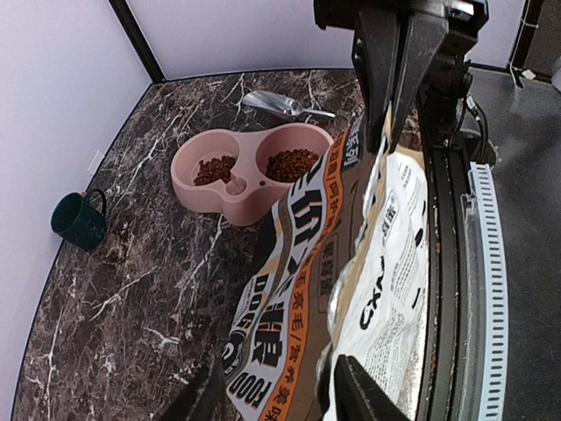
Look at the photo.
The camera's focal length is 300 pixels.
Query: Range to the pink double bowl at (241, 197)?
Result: 44.7 cm.
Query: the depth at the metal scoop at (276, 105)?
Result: Its depth is about 54.3 cm.
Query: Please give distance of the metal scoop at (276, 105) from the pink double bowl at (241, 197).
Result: Around 21.0 cm, point to point.
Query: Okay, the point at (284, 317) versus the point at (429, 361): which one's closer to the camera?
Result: The point at (284, 317) sits closer.
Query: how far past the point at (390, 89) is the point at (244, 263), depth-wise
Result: 31.0 cm more distance.
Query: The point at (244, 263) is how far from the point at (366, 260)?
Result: Roughly 32.7 cm in a straight line.
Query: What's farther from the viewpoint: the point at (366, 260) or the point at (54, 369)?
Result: It's the point at (54, 369).
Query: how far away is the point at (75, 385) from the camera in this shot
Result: Around 38.5 cm.
